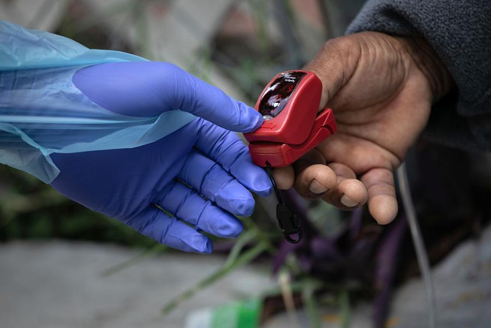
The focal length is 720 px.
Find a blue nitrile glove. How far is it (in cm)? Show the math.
Pixel: (167, 157)
Edges: (72, 80), (249, 214)
Size in pixels = sqrt((249 - 72)^2 + (214 - 80)^2) = 222 px
Physical size ≈ 14.3 cm
Depth = focal length * physical size / size in pixels = 720 * 14.3 / 222 = 46.4 cm
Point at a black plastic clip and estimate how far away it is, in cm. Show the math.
Pixel: (285, 215)
Edges: (266, 162), (295, 242)
Size in pixels = sqrt((295 - 266)^2 + (242 - 162)^2) = 85 px
Physical size ≈ 5.3 cm
Depth = focal length * physical size / size in pixels = 720 * 5.3 / 85 = 44.9 cm
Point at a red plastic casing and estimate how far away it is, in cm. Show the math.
Pixel: (292, 126)
Edges: (258, 165), (321, 83)
Size in pixels = sqrt((321 - 258)^2 + (165 - 83)^2) = 103 px
Physical size ≈ 6.3 cm
Depth = focal length * physical size / size in pixels = 720 * 6.3 / 103 = 44.0 cm
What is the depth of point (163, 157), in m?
0.472
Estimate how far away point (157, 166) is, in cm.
47.1
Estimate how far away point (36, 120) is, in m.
0.419
